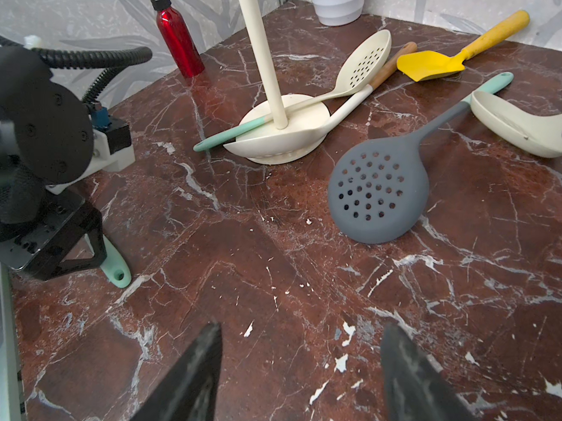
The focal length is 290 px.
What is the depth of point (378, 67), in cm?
38.3
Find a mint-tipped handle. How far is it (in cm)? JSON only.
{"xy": [241, 127], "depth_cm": 42.0}
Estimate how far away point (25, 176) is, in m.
0.161
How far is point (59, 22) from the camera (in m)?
0.533
